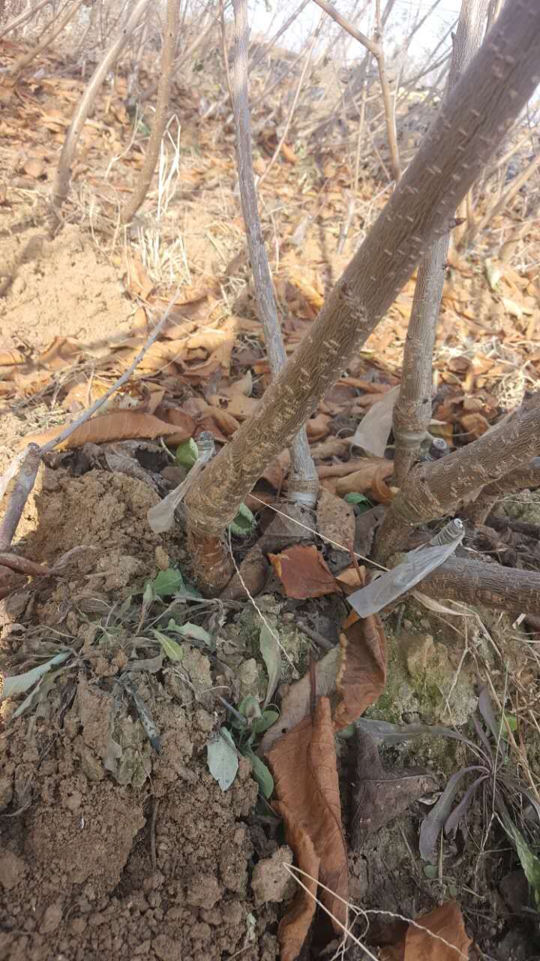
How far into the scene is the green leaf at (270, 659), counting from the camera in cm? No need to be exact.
40 centimetres
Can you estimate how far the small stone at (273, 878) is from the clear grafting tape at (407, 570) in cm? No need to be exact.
17 centimetres
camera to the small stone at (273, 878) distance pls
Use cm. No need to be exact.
34 centimetres
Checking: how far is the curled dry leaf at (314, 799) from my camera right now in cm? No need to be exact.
36 centimetres
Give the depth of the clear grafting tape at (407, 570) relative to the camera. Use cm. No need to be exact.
38 centimetres
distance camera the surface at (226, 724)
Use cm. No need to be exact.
38 centimetres
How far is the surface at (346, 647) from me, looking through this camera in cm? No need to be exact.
40 centimetres
